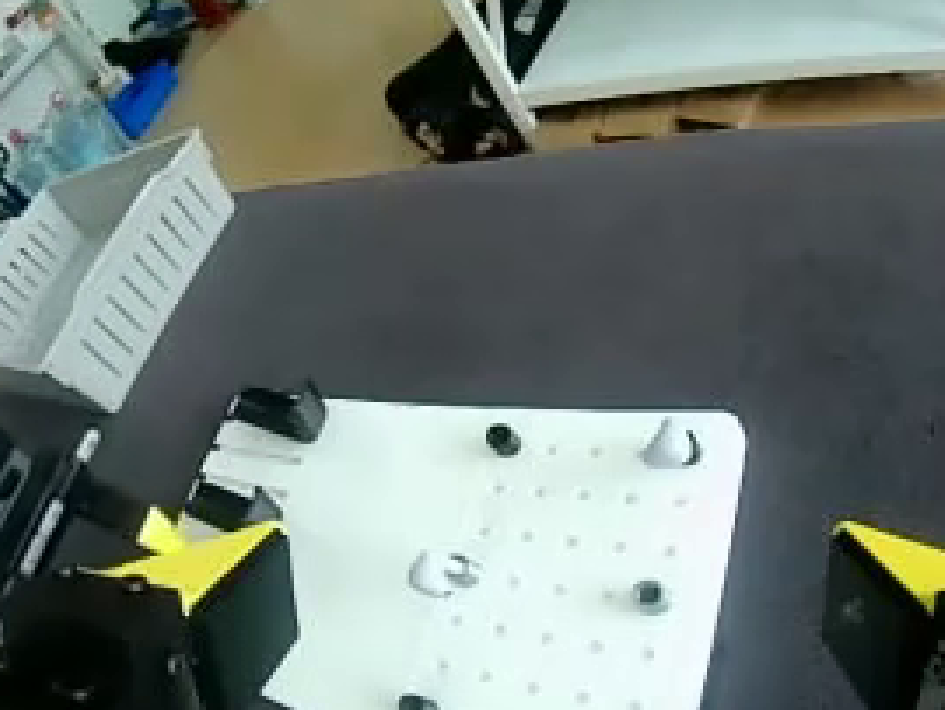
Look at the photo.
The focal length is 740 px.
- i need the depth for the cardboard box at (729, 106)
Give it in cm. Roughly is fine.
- Depth: 159 centimeters.
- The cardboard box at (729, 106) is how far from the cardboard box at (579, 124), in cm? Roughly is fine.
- It comes to 37 centimeters.
